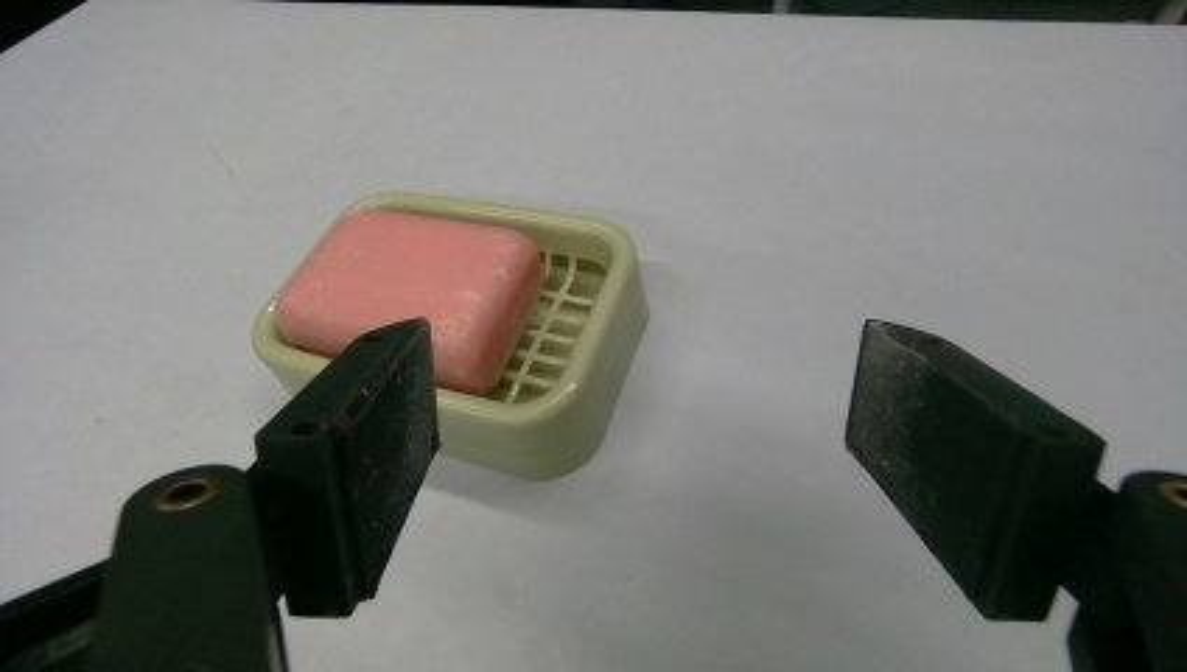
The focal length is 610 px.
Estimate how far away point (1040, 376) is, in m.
0.188
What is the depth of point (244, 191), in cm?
31.5
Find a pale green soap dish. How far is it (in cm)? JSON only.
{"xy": [524, 429], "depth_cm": 17.1}
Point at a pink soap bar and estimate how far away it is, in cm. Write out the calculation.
Location: (398, 267)
Opposite edges: (307, 263), (524, 320)
Apparent span = √((524 − 307)² + (320 − 263)²) = 224 px
Actual span ≈ 7.6 cm
Depth = focal length × actual span / apparent span = 610 × 7.6 / 224 = 20.7 cm
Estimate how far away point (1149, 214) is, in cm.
21.8
